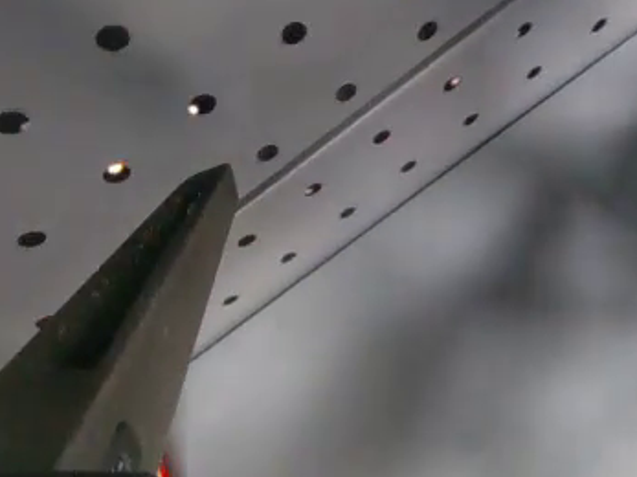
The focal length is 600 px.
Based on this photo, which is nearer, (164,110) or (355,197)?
(164,110)

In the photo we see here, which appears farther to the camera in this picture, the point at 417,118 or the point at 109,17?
the point at 417,118

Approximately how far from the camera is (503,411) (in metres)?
0.17

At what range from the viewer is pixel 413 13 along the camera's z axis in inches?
5.17

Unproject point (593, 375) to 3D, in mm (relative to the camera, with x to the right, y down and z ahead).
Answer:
(79, 39, 163)

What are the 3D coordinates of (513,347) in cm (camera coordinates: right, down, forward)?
(5.8, 3.3, 17.4)

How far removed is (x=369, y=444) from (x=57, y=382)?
124 mm

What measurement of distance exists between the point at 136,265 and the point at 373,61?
0.07 metres

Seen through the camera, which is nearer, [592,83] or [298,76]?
[298,76]

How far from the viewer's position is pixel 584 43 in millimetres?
166

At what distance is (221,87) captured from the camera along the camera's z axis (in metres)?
0.13

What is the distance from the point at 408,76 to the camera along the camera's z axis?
148 millimetres

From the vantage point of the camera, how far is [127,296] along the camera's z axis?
97 mm

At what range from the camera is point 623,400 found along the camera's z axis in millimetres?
158

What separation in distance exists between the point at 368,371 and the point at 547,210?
0.08 metres

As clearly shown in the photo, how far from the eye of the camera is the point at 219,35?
118 mm

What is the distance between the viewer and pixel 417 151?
0.18 meters

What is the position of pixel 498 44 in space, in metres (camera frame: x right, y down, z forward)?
(0.047, -0.051, 0.151)

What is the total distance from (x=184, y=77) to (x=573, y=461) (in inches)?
5.51

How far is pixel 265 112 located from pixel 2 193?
54 millimetres

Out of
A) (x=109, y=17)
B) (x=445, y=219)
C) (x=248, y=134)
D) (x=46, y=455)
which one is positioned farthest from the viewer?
(x=445, y=219)

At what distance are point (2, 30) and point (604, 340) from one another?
0.516 ft

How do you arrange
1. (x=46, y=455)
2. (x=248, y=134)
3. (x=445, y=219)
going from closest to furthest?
1. (x=46, y=455)
2. (x=248, y=134)
3. (x=445, y=219)
